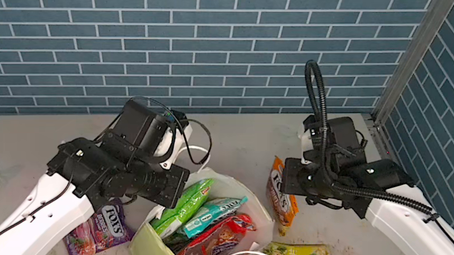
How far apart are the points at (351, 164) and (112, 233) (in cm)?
54.9
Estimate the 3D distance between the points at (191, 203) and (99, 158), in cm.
33.9
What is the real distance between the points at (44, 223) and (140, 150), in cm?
16.1
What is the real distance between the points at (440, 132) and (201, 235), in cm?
67.4
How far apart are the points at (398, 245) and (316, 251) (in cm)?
40.2
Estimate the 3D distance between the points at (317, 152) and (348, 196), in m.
0.103
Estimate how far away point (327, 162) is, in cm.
61.4
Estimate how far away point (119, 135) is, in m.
0.544
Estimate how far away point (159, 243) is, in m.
0.687
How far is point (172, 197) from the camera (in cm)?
63.1
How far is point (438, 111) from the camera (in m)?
1.020
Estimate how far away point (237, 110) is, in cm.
127.1
